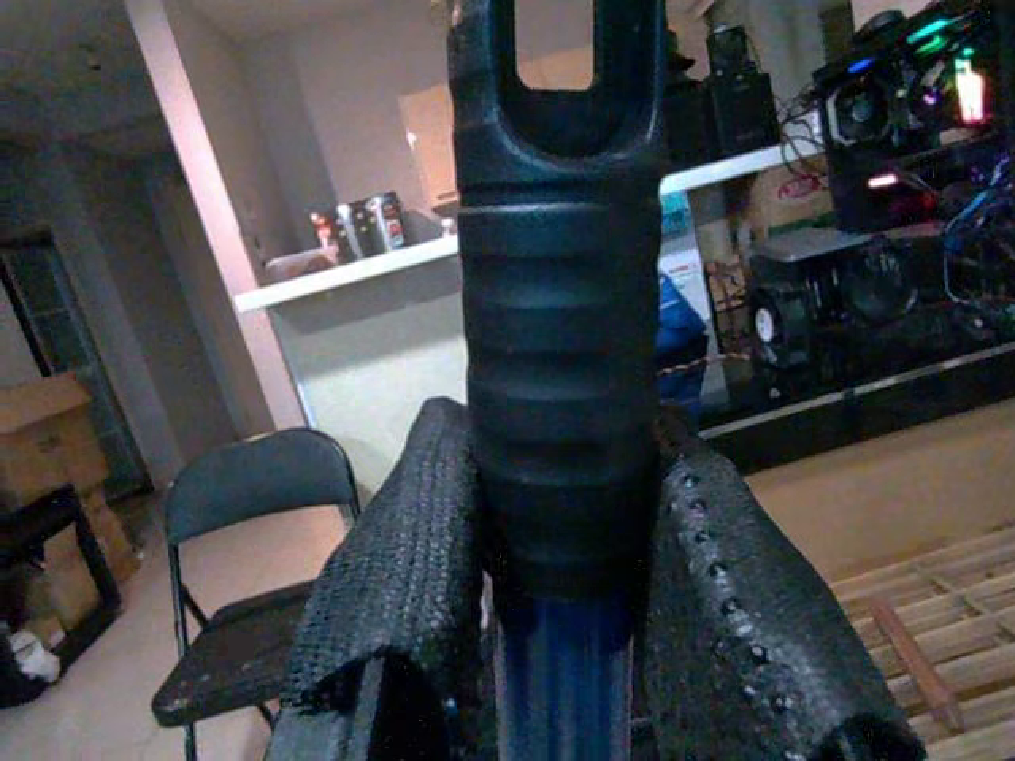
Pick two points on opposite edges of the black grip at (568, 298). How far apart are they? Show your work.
Physical size ≈ 2.2 cm
Endpoints: (465, 298), (657, 298)
Size in pixels = 657 − 465 = 192 px
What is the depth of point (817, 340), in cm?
93.0
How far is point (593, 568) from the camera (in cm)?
7.9
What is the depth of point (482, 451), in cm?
7.8
